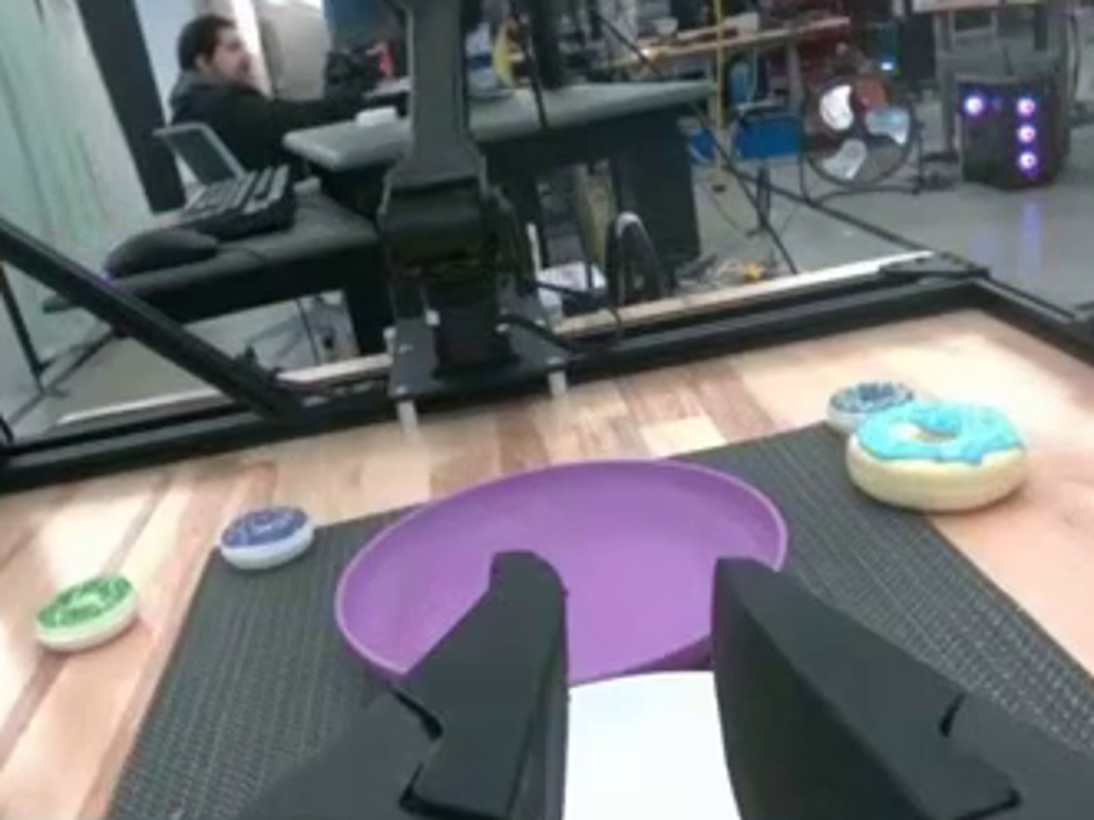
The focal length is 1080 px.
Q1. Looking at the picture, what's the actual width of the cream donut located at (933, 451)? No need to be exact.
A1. 8 centimeters wide.

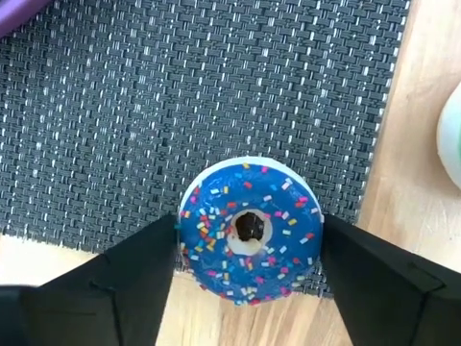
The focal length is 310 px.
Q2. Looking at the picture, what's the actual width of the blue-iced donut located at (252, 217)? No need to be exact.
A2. 4 centimeters wide.

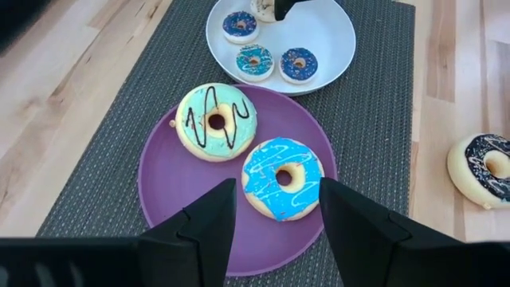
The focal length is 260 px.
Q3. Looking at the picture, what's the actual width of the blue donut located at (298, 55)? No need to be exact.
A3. 5 centimeters wide.

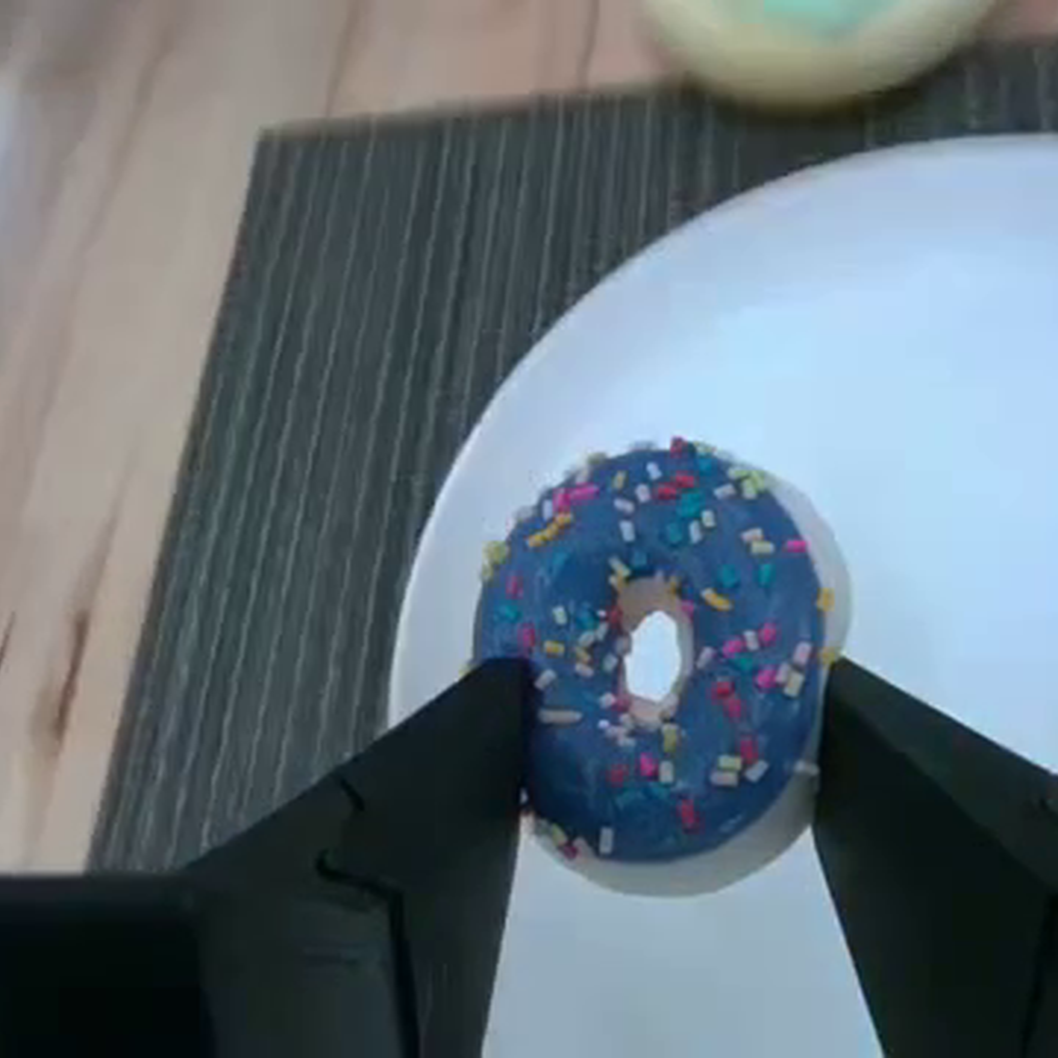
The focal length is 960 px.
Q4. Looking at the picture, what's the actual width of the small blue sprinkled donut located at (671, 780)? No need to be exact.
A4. 4 centimeters wide.

